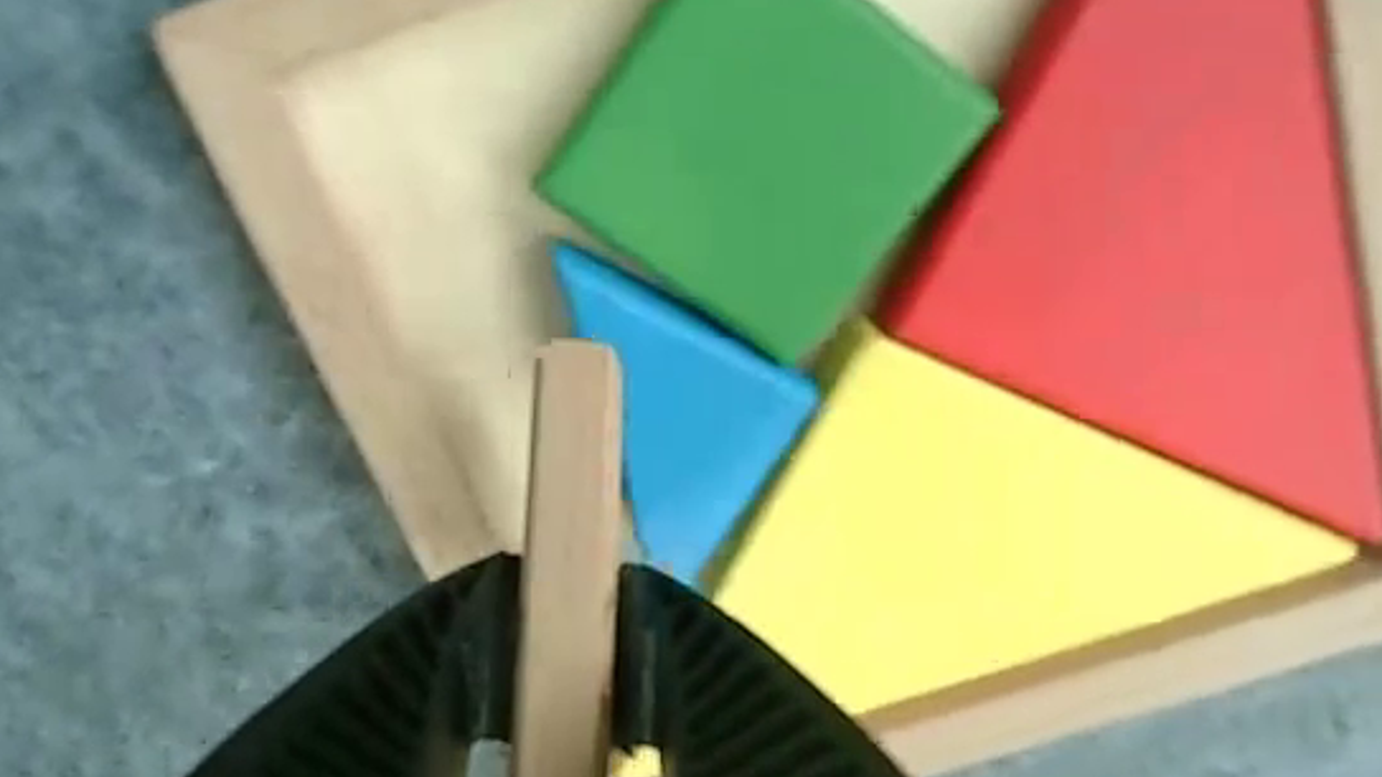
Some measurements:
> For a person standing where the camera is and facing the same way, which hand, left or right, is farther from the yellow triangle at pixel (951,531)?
left
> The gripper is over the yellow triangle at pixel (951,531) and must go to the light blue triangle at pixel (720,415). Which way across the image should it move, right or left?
left
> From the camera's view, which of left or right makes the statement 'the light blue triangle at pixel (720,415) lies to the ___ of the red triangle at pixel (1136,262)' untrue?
right
